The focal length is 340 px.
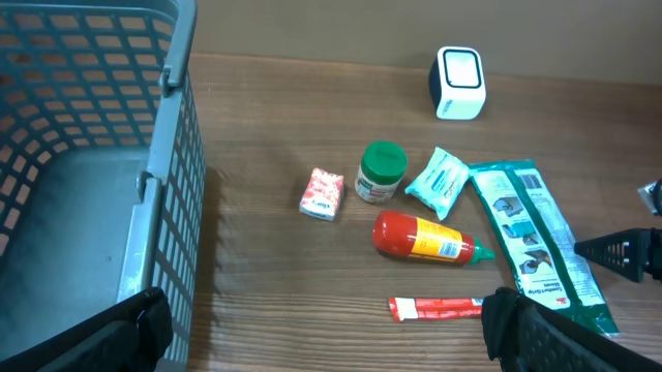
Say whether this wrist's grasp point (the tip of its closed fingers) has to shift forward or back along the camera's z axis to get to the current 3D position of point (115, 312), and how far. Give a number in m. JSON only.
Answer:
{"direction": "back", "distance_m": 0.020}

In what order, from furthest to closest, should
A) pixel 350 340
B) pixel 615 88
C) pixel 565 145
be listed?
pixel 615 88
pixel 565 145
pixel 350 340

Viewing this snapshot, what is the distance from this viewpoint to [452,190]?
0.543 metres

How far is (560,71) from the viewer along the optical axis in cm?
76.6

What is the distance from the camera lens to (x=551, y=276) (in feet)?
1.586

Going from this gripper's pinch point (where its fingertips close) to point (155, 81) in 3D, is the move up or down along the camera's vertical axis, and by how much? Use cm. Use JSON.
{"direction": "up", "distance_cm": 17.2}

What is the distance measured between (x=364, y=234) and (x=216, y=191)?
9.55 inches

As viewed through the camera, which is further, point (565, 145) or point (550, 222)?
point (565, 145)

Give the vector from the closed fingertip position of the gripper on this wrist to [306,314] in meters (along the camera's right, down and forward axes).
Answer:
(-0.032, 0.137, 0.351)

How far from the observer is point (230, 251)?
18.98 inches

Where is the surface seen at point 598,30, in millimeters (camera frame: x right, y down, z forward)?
(547, -321, 680)

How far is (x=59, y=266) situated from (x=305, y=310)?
32.9 cm

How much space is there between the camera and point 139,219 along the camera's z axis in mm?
198

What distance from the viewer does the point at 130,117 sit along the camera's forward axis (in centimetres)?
48.2

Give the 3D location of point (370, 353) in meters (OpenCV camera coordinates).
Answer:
(0.050, 0.215, 0.428)

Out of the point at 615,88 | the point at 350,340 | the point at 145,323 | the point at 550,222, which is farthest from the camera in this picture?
the point at 615,88

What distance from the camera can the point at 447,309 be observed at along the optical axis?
0.455 metres

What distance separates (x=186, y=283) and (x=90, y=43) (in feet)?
0.991

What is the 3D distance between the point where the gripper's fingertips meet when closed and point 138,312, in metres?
0.048

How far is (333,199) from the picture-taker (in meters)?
0.511

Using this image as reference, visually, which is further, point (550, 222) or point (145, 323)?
point (550, 222)

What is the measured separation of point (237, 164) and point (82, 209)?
0.230m

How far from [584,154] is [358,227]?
497mm

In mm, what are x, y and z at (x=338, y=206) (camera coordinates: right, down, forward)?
(11, 30, 514)

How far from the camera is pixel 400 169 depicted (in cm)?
48.5

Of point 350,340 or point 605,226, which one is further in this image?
point 605,226

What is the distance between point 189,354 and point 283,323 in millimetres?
118
